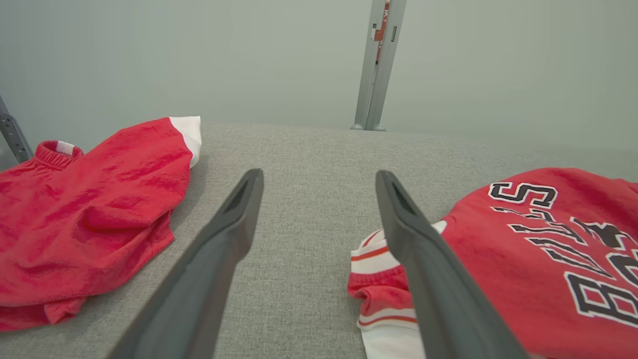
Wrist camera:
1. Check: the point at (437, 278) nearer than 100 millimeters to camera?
Yes.
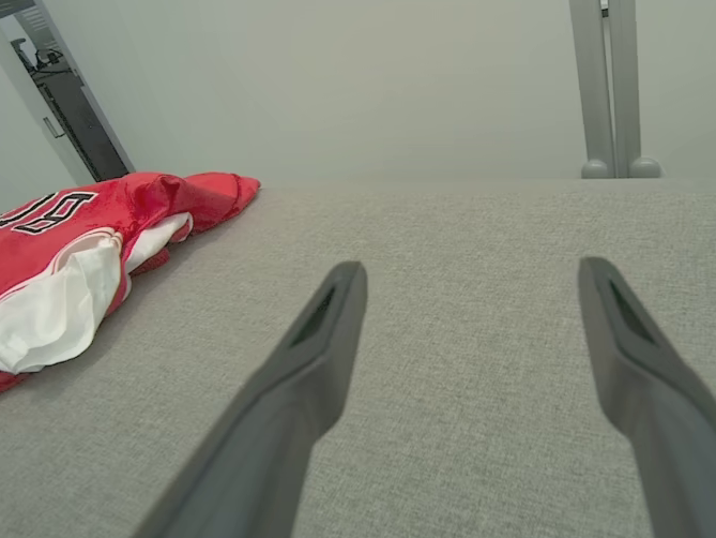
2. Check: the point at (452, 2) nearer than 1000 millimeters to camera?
Yes.
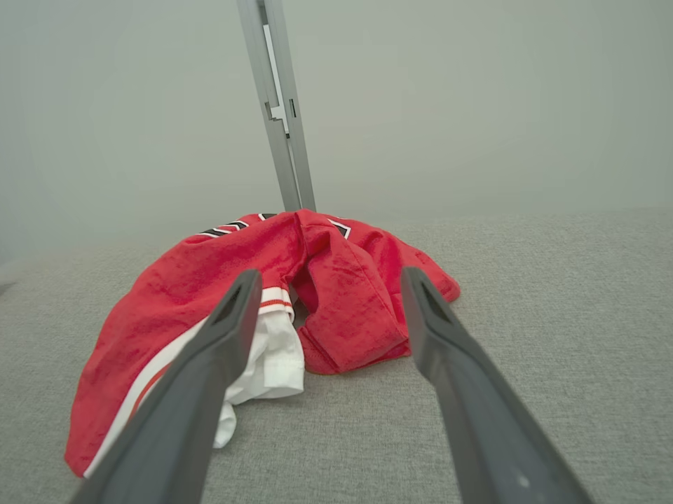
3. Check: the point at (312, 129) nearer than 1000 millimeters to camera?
Yes.
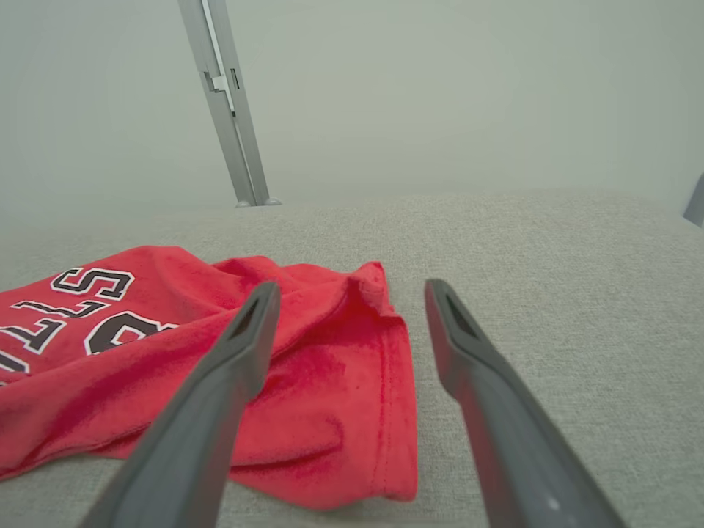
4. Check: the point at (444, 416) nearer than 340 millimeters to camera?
Yes.
